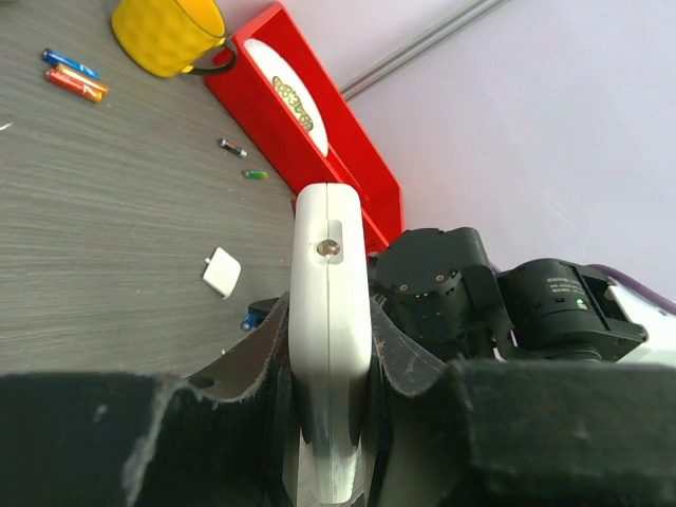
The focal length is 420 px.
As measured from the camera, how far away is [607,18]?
749 millimetres

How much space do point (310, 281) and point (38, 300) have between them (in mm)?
252

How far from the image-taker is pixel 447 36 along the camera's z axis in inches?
34.98

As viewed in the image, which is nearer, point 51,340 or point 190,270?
point 51,340

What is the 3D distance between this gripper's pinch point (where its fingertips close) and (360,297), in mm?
60

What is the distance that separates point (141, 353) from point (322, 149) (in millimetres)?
478

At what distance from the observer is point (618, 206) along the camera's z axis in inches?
28.43

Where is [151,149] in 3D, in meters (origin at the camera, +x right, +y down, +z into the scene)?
(-0.186, -0.105, 0.408)

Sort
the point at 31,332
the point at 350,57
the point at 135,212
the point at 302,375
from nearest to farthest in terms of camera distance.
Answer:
the point at 302,375, the point at 31,332, the point at 135,212, the point at 350,57

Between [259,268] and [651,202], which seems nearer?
[259,268]

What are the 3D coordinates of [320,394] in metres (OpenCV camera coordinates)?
(-0.004, 0.030, 0.089)

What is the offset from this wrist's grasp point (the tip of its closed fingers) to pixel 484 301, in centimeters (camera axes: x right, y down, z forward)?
(9.7, 1.1, 11.7)

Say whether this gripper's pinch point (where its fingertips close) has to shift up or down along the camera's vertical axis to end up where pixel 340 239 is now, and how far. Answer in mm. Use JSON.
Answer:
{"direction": "up", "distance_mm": 22}

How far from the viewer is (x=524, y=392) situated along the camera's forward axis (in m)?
0.033

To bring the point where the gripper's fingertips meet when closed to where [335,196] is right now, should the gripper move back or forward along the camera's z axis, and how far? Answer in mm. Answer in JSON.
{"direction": "back", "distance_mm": 40}

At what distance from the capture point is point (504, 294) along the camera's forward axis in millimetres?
302

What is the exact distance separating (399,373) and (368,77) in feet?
3.225

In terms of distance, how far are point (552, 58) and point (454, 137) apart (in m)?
0.228

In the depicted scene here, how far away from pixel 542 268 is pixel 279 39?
0.659m

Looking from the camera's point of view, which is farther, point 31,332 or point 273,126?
point 273,126

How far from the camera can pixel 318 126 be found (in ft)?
2.354

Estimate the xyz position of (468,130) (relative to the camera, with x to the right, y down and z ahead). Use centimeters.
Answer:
(26.9, -26.0, 85.8)

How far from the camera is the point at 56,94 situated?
0.339 meters

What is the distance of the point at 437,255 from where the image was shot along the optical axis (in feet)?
0.835

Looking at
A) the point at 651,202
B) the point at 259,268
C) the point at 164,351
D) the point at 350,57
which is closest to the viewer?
the point at 164,351

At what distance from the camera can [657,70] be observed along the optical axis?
708 mm

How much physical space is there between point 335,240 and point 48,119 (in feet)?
1.096
